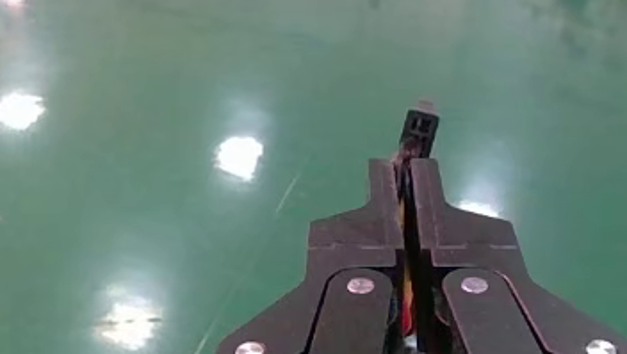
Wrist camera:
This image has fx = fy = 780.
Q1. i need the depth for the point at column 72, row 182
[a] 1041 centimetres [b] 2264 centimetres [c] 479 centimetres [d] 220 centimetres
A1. d

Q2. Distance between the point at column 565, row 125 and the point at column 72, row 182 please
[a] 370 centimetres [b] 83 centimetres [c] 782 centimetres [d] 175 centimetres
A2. d

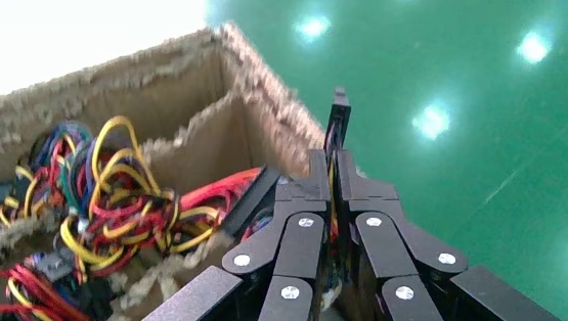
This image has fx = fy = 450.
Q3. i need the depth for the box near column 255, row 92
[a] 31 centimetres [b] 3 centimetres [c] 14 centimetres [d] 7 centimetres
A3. a

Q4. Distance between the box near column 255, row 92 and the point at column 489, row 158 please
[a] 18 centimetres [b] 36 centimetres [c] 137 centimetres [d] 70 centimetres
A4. c

